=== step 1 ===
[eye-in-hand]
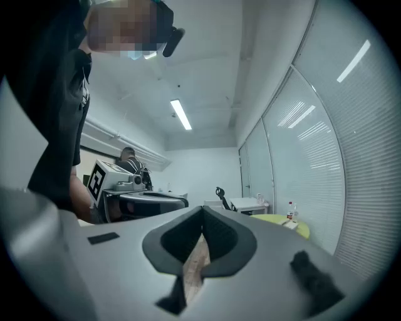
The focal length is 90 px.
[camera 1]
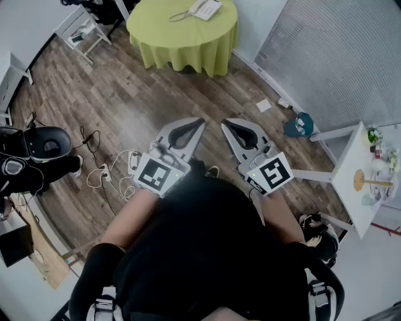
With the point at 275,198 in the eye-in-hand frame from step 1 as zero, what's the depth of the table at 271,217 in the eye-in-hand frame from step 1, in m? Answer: around -0.33 m
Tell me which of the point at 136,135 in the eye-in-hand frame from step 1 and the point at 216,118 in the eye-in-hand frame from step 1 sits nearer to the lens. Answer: the point at 136,135 in the eye-in-hand frame from step 1
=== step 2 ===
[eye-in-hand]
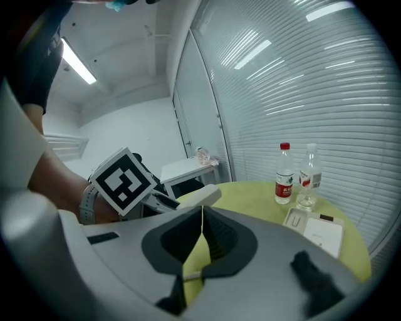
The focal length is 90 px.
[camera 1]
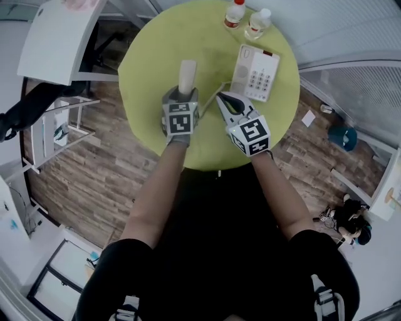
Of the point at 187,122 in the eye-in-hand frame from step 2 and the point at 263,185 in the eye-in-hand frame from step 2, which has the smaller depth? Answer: the point at 263,185 in the eye-in-hand frame from step 2
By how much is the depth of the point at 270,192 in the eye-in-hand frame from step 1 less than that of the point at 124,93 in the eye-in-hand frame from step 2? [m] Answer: 0.56 m
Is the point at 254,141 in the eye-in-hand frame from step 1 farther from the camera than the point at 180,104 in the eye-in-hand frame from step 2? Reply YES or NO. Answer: YES
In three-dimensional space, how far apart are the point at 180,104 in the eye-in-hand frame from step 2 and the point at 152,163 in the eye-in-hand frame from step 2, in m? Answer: around 1.67 m
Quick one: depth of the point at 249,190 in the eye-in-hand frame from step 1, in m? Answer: around 2.42 m
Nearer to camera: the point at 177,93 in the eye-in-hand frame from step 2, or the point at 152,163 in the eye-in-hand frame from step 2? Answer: the point at 177,93 in the eye-in-hand frame from step 2
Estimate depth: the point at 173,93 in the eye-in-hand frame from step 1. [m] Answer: around 2.15 m
